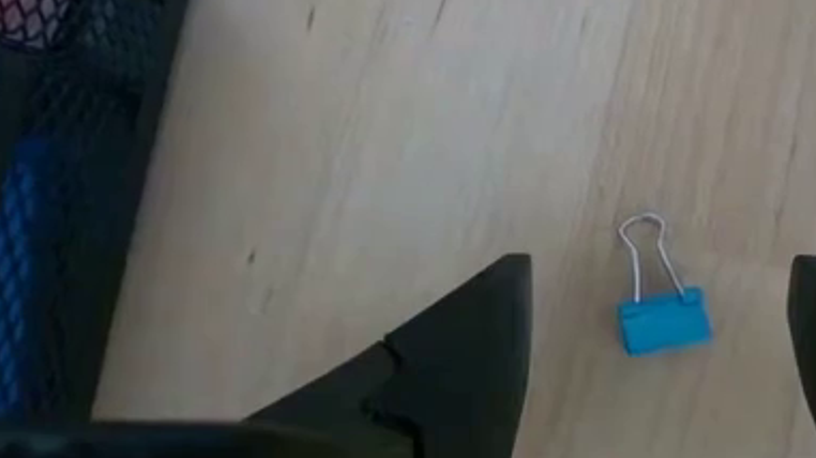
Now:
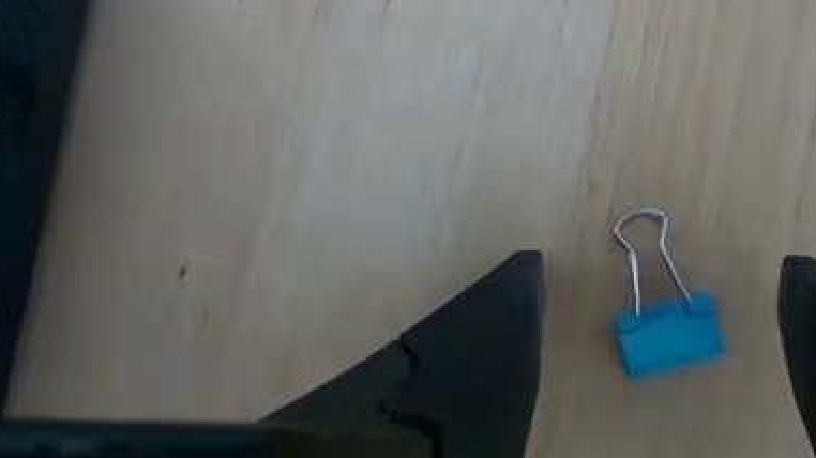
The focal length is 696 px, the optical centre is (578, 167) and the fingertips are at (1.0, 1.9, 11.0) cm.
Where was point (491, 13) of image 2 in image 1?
[518, 42]
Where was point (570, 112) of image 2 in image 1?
[584, 129]
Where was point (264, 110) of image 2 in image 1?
[324, 122]
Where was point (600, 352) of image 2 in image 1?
[606, 333]
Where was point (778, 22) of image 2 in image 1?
[763, 59]
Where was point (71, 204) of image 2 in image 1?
[166, 204]
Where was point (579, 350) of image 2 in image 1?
[588, 330]
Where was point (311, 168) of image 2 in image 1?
[363, 171]
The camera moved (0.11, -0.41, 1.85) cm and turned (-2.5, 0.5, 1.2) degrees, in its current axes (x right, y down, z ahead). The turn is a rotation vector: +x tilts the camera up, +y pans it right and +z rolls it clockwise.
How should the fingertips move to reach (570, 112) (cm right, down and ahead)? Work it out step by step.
In image 1: (584, 129)
Lens distortion: small
Without the rotation = (584, 129) rotated by (2.5, -0.5, -1.2) degrees = (577, 98)
Disparity in y = 98 − 112 = -14 px
Pixels from centre = 98 − 167 = -69 px
Depth = (focal length × move down − pixels from centre × move ahead) / disparity = (696 × (-0.41) − (-69) × 1.85) / (-14) = (-285.36 − (-127.65)) / (-14) = -157.71 / (-14) = 11.3 cm
Right of the camera = (x − centre x) × depth / focal length = (570 − 578) × 11.3 / 696 = -0.1 cm
Down from the camera = (y − centre y) × depth / focal length = (112 − 167) × 11.3 / 696 = -0.9 cm
Offset = (right, down, depth) − fingertips = (-0.1, -0.9, 11.3) − (1.0, 1.9, 11.0) = (-1.1, -2.8, 0.3) cm
If I closed now, would that point be between the fingertips? no
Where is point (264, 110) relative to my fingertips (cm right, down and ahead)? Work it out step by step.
In image 1: (324, 122)
Lens distortion: small
Without the rotation = (324, 122) rotated by (2.5, -0.5, -1.2) degrees = (315, 97)
Disparity in x = 315 − 264 = 51 px
Pixels from centre = 315 − 578 = -263 px
Depth = (focal length × move right − pixels from centre × move ahead) / disparity = (696 × 0.11 − (-263) × 1.85) / 51 = (76.56 − (-486.55)) / 51 = 563.11 / 51 = 11.0 cm
Right of the camera = (x − centre x) × depth / focal length = (264 − 578) × 11.0 / 696 = -5.0 cm
Down from the camera = (y − centre y) × depth / focal length = (110 − 167) × 11.0 / 696 = -0.9 cm
Offset = (right, down, depth) − fingertips = (-5.0, -0.9, 11.0) − (1.0, 1.9, 11.0) = (-6.0, -2.8, 0.0) cm
If I closed now, would that point be between the fingertips? no
